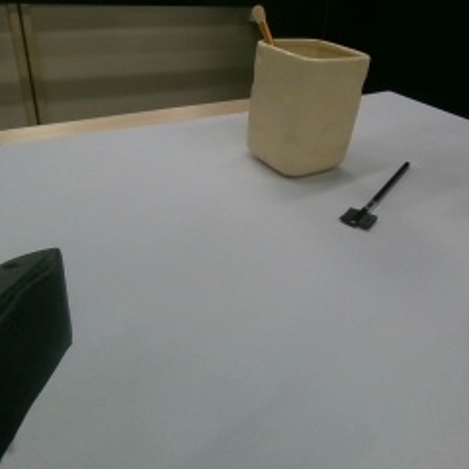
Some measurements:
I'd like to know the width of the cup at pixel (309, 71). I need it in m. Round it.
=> Edge to edge, the cup at pixel (309, 71) spans 0.10 m.
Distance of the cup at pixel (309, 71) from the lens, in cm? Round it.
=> Relative to the camera, the cup at pixel (309, 71) sits at a depth of 34 cm.
